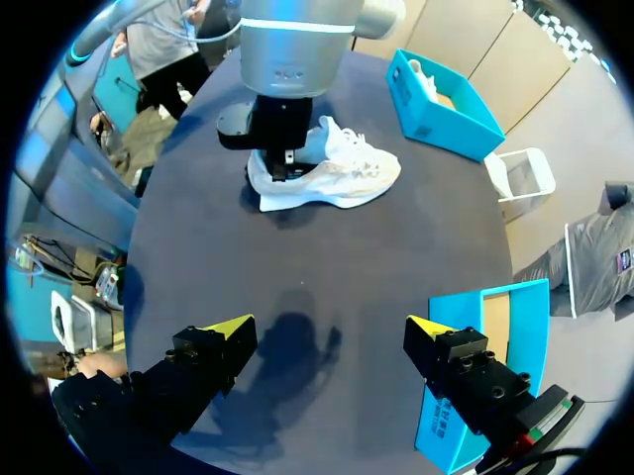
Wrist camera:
Point (228, 228) appears at a camera distance of 13.8 in.
Of the two, point (471, 160) and point (229, 401), the one nearest the camera is point (229, 401).
The photo places point (292, 352) at a depth of 12.2 in.
